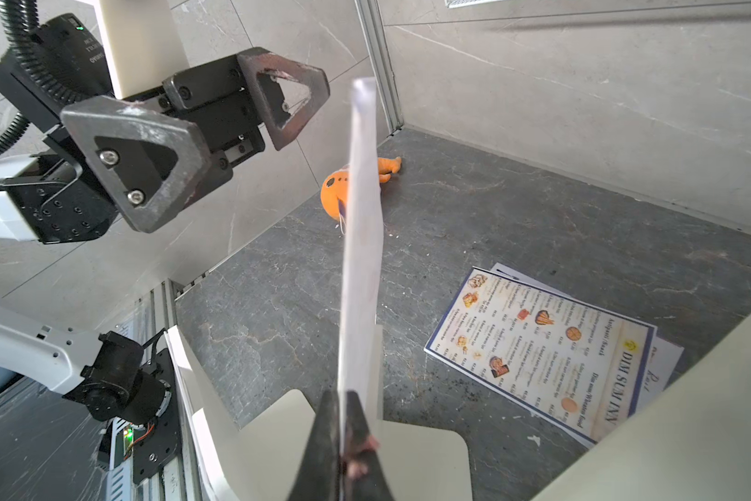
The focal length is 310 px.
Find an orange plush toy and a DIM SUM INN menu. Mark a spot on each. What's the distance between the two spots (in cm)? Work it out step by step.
Orange plush toy: pixel (334, 189), depth ≈ 59.4 cm
DIM SUM INN menu: pixel (556, 352), depth ≈ 35.6 cm
Difference in the image plane ≈ 33.2 cm
Depth difference = 59.4 - 35.6 = 23.8 cm
Distance = √(difference in the image plane² + depth difference²) = √(33.2² + 23.8²) = 40.8 cm
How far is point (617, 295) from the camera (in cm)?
37.3
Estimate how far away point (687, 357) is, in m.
0.312
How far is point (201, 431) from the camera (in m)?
0.219
